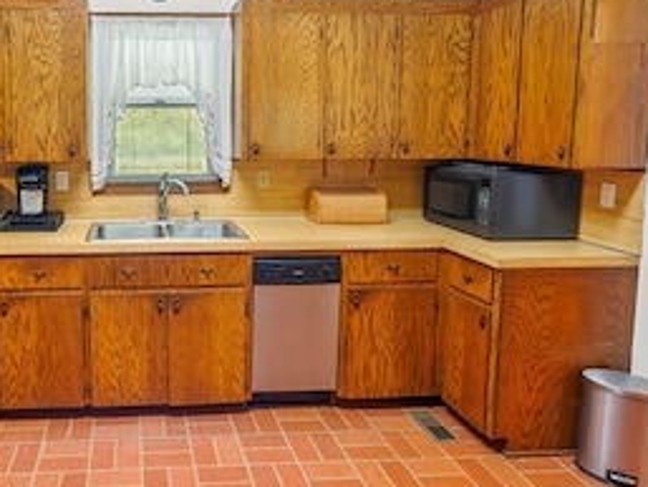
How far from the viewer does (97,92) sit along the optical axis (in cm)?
320

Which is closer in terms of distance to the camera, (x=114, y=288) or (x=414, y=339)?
(x=114, y=288)

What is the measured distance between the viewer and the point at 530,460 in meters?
3.15

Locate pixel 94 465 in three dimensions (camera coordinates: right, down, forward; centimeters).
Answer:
(-105, 100, 254)

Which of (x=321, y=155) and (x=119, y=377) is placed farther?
(x=321, y=155)

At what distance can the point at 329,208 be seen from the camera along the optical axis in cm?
352

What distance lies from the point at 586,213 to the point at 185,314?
6.85 ft

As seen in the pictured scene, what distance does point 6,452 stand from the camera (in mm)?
2525

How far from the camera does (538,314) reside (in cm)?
308

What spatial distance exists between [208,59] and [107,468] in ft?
7.60

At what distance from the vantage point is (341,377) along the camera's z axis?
3.33m

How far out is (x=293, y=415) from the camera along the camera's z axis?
10.6ft

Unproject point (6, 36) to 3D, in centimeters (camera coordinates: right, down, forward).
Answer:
(-169, -111, 268)

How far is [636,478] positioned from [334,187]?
1.90 metres

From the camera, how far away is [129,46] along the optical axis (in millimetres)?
3216

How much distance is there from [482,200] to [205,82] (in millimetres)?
1667

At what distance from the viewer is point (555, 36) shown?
9.99ft

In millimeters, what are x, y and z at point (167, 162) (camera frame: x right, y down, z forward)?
(-1015, -516, 3542)

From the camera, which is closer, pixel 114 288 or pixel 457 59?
pixel 114 288

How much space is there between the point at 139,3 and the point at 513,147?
221cm

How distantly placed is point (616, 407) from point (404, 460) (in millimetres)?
892
